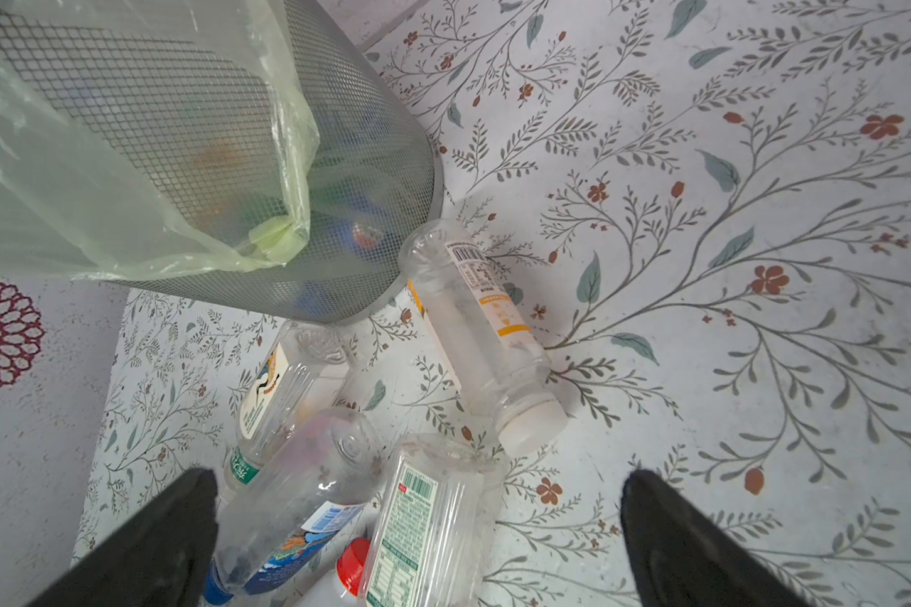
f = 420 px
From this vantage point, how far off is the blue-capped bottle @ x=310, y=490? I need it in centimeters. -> 27.7
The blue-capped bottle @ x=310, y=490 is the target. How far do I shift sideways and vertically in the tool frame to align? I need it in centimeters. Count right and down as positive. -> [-7.1, 16.7]
